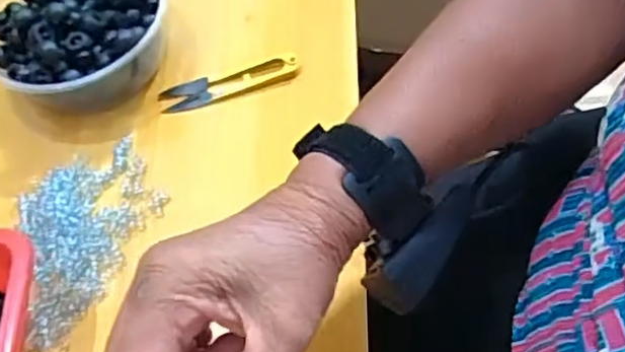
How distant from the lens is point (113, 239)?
458 millimetres

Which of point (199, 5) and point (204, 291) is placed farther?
point (199, 5)

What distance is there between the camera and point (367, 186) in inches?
12.06

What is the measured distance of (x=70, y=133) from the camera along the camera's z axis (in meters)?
0.514

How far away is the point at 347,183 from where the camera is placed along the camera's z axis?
30.4 cm

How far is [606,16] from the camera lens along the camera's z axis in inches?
12.22

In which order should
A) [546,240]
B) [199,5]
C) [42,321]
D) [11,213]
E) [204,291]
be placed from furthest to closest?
1. [199,5]
2. [11,213]
3. [42,321]
4. [546,240]
5. [204,291]

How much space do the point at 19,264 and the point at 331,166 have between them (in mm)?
203

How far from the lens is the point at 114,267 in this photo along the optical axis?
1.479ft

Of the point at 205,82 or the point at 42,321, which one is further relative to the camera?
the point at 205,82

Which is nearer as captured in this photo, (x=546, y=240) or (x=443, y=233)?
(x=443, y=233)

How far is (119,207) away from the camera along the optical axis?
46.9 centimetres

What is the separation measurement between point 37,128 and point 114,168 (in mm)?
79

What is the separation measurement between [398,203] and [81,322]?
9.27 inches

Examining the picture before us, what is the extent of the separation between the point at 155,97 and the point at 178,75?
2.6 cm

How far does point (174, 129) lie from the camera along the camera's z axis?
1.672 feet

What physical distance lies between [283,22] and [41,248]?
0.252 meters

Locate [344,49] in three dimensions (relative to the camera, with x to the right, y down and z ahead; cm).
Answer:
(2.6, -10.0, 53.4)

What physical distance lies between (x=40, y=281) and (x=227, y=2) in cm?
26.8

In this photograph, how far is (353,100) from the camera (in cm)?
51.8

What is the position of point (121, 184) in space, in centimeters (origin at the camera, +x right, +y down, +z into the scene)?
(-13.3, 0.6, 47.8)

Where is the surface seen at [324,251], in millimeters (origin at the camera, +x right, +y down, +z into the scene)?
(6, 33, 294)

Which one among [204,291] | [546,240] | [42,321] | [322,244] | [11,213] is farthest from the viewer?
[11,213]
